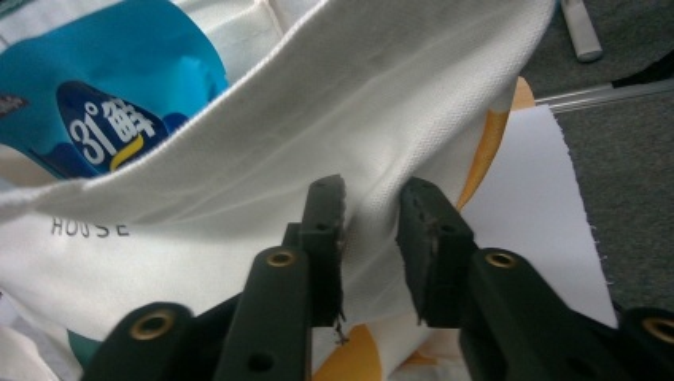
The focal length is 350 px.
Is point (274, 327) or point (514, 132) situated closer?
point (274, 327)

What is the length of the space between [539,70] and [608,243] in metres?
0.722

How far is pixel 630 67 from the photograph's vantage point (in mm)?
1096

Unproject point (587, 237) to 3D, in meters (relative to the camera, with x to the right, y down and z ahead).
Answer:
(0.176, 0.033, 0.241)

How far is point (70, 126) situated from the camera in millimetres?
189

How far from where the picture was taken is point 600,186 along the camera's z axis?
35.86 inches

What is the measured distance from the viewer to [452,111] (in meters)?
0.101

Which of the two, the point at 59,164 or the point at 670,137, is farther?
the point at 670,137

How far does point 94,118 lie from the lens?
0.604 ft

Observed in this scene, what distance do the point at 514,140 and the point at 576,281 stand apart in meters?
0.142

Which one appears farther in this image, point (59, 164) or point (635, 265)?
point (635, 265)

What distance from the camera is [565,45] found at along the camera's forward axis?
1.286 m

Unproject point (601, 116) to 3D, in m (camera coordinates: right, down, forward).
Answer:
(0.802, -0.223, 1.036)

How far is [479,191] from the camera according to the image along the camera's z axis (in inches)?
11.94

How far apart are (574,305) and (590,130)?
40.84 inches

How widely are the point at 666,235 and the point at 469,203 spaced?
0.802 meters

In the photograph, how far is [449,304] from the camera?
0.260 ft

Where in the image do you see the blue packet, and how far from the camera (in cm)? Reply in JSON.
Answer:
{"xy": [104, 96], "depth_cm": 17.8}
